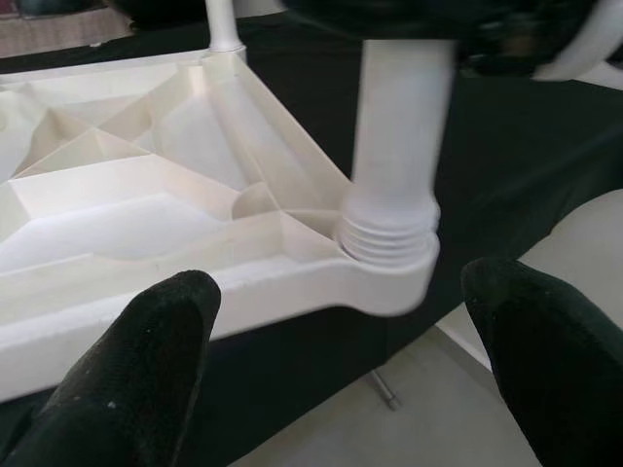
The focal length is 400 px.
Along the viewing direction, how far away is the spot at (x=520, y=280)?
About 3 inches.

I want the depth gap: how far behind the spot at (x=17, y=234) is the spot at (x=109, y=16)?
About 28 inches.

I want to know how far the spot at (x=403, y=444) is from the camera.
About 33 inches.

